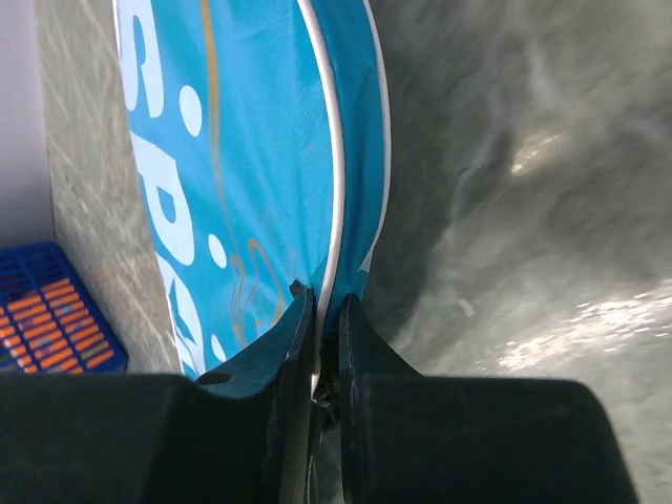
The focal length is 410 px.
> Would you say the surface at (61,46) sits under 70 centimetres away from the camera?
Yes
> Need depth of the surface at (352,205) from the camera. Tell me briefly.
13.1 centimetres, roughly.
> what depth is the surface at (67,328) at
Tell me briefly.
Roughly 57.1 centimetres from the viewpoint.
> What distance is there between the surface at (25,33) and the surface at (109,153)? Tell me briefly.
The distance is about 17.9 centimetres.
